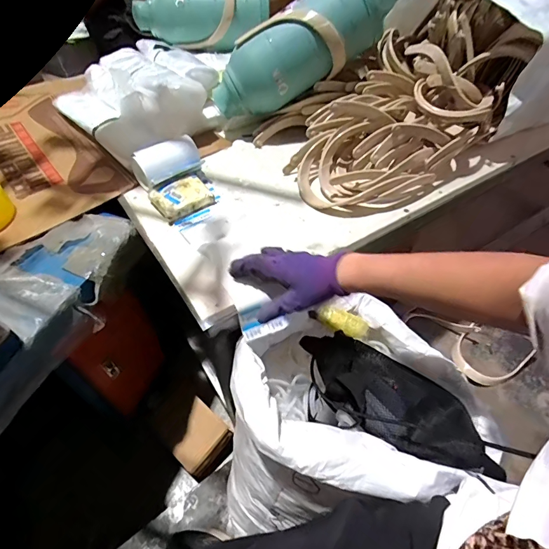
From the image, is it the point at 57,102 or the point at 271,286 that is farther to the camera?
the point at 57,102

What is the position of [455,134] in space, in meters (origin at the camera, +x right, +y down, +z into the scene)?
(0.383, -0.296, 0.779)

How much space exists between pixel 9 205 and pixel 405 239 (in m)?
1.99

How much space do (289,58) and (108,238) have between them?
48.6cm

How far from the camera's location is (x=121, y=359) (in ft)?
2.71

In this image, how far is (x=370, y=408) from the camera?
0.57 metres

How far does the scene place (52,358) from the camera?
57.8 centimetres

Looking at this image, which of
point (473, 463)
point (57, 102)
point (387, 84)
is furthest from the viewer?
point (57, 102)

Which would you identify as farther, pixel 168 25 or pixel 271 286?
pixel 168 25

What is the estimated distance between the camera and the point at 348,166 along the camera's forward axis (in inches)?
29.11

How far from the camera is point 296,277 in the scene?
50.4 cm

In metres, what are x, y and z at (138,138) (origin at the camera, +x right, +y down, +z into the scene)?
(-0.275, -0.274, 0.744)

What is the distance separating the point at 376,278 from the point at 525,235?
1411 millimetres

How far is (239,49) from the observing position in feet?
2.37

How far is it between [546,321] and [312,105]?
64.9 cm

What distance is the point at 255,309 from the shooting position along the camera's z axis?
55.0 cm

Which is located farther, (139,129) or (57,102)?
(57,102)

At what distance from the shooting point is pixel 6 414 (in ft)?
1.75

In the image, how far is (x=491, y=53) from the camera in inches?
28.14

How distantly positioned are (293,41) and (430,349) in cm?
62.1

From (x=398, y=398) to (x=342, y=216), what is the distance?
33.0 cm

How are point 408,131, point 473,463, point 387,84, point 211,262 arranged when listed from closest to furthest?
point 473,463, point 211,262, point 408,131, point 387,84

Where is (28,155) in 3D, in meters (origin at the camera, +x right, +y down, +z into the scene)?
(-0.534, -0.258, 0.802)
